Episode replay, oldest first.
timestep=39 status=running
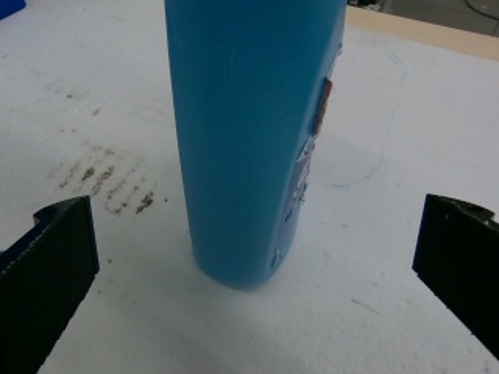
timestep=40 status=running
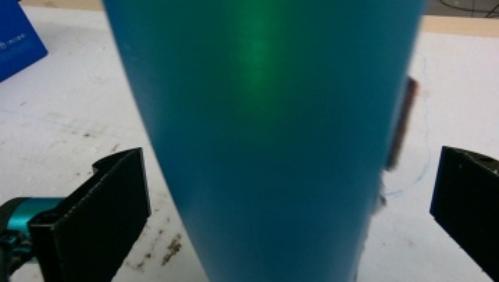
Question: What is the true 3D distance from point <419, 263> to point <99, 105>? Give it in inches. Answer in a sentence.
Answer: I get 9.9 inches.

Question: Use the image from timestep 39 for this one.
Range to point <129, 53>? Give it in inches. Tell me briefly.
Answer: Approximately 11.6 inches.

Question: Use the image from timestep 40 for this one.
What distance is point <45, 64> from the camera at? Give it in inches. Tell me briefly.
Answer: 12.6 inches, roughly.

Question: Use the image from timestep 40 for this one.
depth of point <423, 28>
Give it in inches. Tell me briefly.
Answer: Around 12.7 inches.

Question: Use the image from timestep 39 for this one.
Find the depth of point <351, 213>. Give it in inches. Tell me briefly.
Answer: Depth: 8.0 inches.

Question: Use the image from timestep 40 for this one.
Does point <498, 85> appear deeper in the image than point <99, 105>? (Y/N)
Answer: N

